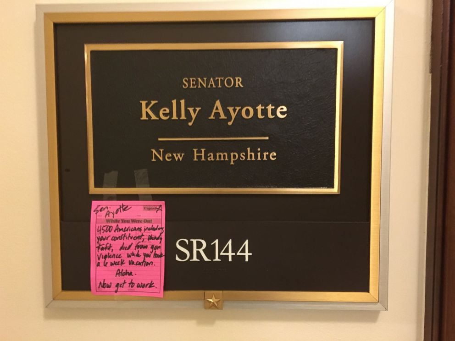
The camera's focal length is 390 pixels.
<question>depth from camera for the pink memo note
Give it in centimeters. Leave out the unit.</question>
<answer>52.9</answer>
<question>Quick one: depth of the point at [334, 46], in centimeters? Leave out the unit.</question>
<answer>49.7</answer>
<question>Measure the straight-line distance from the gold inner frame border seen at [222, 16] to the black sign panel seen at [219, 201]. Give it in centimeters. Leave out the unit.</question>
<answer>23.8</answer>
